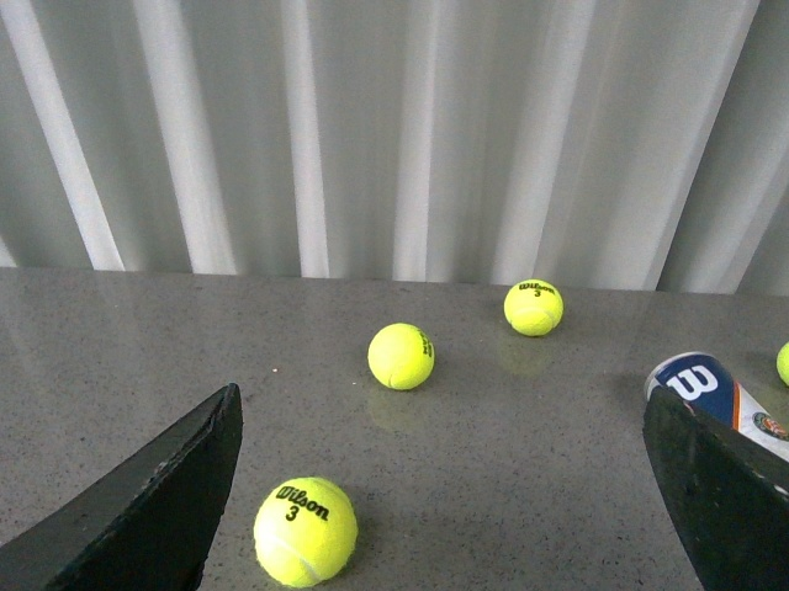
**In standard image coordinates, is the x value of the can near [694, 374] less than half the image width?
a. yes
b. no**
b. no

**If the left half of the photo were blacked out, could you still see the can near [694, 374]?
a. yes
b. no**
a. yes

